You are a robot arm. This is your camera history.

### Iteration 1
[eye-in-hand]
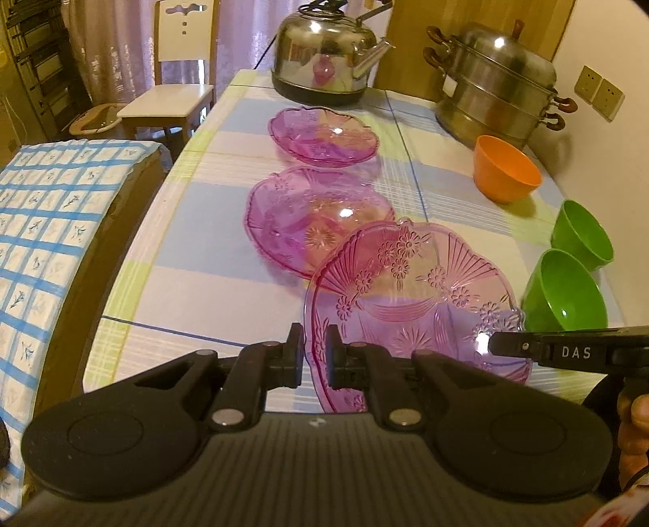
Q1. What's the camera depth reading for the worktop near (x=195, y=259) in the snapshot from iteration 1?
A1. 32.0 cm


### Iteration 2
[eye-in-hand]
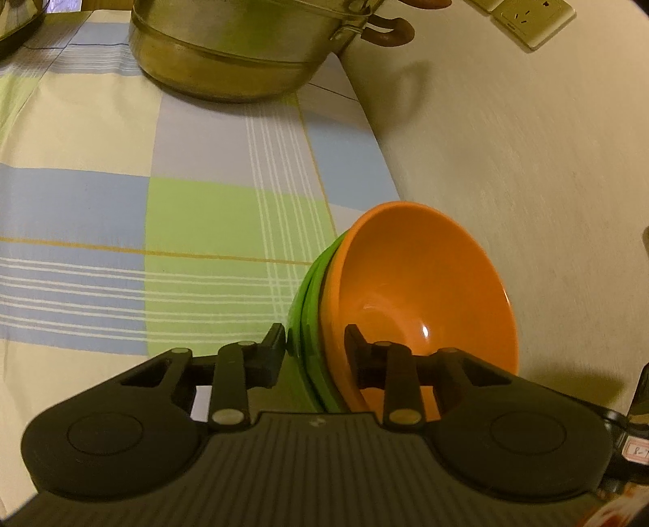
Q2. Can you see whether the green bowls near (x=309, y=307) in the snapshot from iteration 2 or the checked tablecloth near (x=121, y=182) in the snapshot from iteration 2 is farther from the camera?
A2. the checked tablecloth

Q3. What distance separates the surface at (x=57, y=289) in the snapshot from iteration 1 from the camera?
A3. 52.1 cm

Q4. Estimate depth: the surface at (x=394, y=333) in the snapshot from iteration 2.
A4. 20.6 cm

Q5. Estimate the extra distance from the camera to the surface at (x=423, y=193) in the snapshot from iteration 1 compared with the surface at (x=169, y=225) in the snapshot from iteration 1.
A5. 11.7 cm

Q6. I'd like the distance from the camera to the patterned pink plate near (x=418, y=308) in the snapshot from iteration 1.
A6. 22.0 cm

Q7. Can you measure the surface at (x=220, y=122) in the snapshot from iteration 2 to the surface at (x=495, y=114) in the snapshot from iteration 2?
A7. 29.5 cm

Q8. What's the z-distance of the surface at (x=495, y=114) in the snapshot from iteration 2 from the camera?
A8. 25.9 cm

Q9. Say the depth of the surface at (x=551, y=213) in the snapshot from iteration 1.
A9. 50.4 cm

